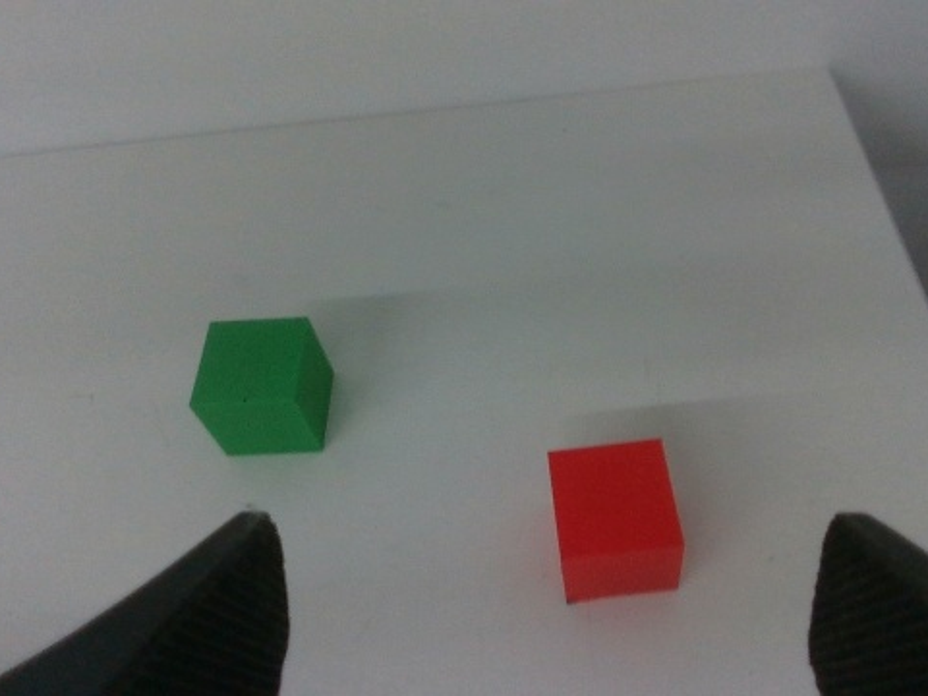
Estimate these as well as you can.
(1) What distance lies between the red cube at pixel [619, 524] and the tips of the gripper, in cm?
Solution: 24.1 cm
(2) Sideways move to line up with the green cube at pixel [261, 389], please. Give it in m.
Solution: 0.120 m to the left
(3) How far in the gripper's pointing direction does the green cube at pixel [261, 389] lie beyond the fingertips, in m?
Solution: 0.278 m
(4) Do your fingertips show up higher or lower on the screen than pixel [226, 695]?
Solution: higher
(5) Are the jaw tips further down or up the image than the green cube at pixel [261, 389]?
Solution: down
